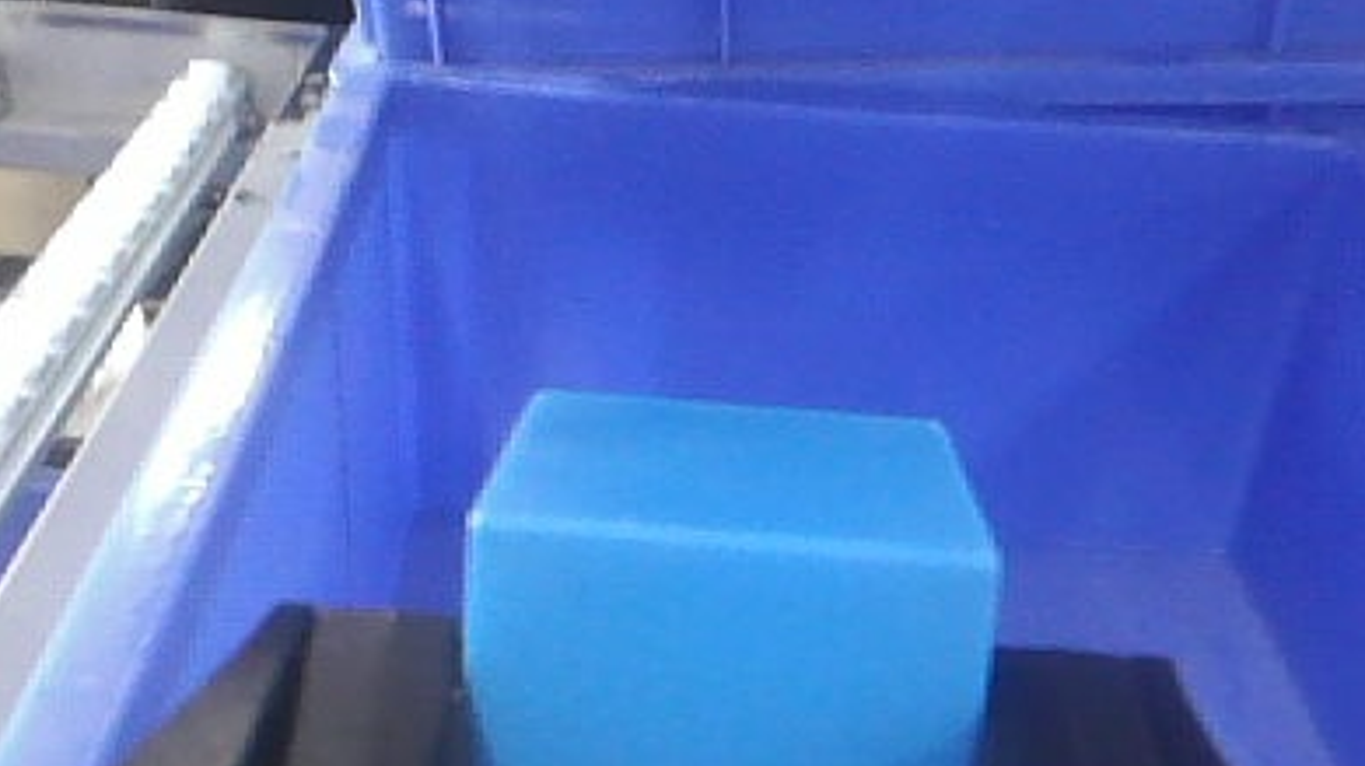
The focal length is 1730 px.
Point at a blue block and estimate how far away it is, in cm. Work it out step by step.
Pixel: (733, 603)
Opposite edges: (471, 687), (974, 726)
Size in pixels = √((974 − 471)² + (726 − 687)²) = 505 px
True size ≈ 3.3 cm
Depth = focal length × true size ÷ size in pixels = 1730 × 3.3 ÷ 505 = 11.3 cm
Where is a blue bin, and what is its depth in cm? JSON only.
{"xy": [1286, 435], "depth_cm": 61.1}
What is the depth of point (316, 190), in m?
0.51
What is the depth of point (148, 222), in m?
0.89
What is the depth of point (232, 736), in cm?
9.7
